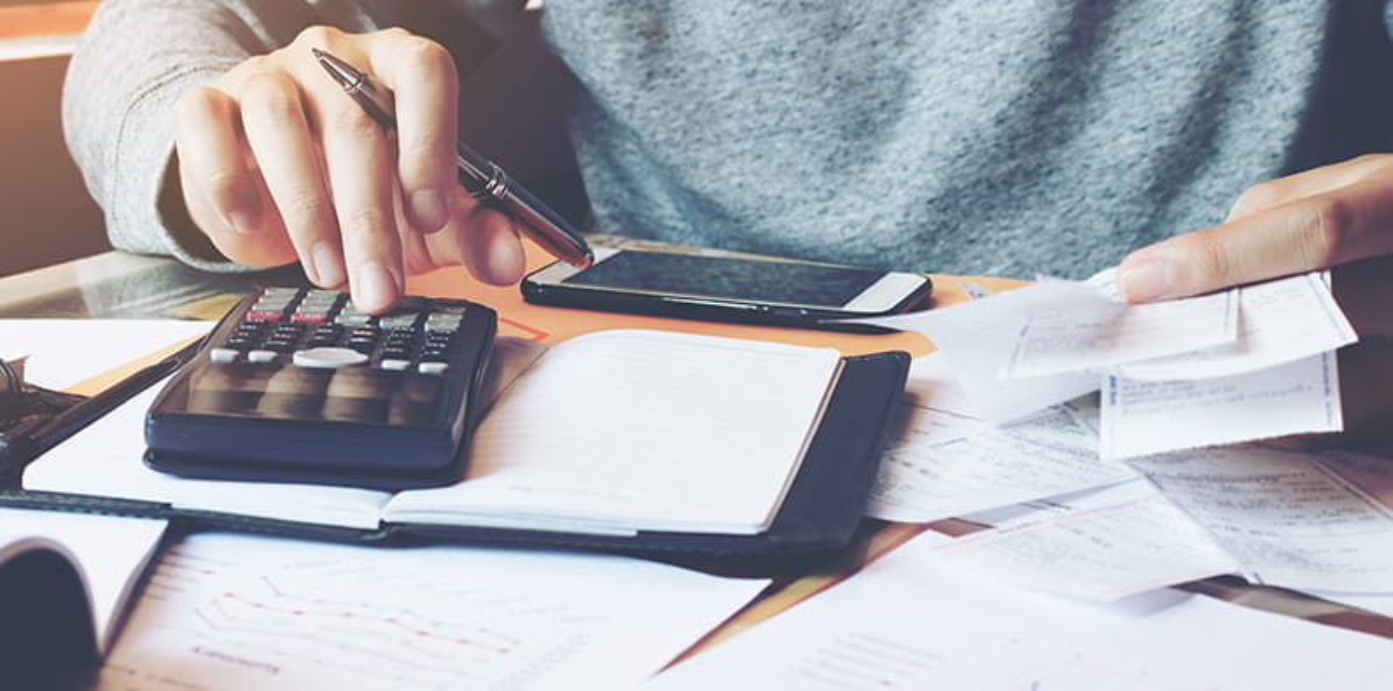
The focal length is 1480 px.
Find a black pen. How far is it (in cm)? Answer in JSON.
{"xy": [473, 170], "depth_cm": 48.7}
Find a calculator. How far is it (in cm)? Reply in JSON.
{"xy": [328, 392], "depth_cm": 37.7}
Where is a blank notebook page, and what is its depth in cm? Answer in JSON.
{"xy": [639, 436], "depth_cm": 38.2}
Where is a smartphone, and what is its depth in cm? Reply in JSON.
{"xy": [728, 287], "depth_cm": 53.8}
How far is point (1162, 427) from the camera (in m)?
0.37
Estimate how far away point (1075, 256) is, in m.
0.70
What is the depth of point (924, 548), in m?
0.35
